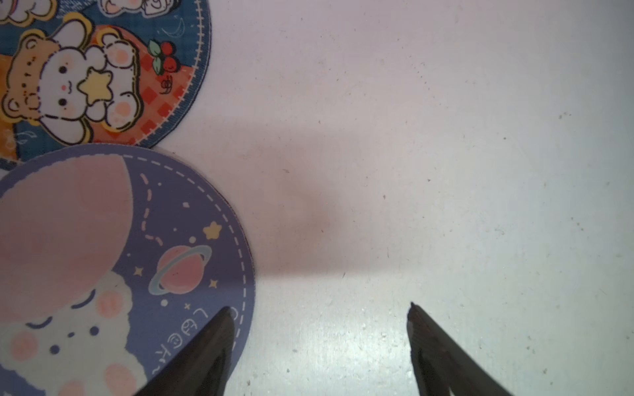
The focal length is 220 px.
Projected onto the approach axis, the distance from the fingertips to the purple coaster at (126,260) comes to 4.5 cm.
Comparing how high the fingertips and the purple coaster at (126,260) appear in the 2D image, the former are lower.
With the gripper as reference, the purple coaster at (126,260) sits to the left.
